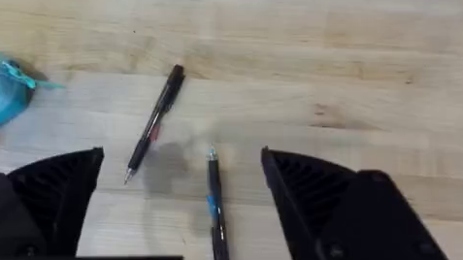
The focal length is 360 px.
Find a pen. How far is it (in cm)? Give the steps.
Pixel: (167, 97)
Edges: (126, 183), (182, 66)
Size in the image = sqrt((182 - 126)**2 + (183 - 66)**2) = 130 px
Actual size ~ 14.5 cm
Distance from the camera = focal length * actual size / size in the image = 360 * 14.5 / 130 = 40.2 cm
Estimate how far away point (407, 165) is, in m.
0.389
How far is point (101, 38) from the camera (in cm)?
41.5
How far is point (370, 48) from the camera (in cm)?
40.1
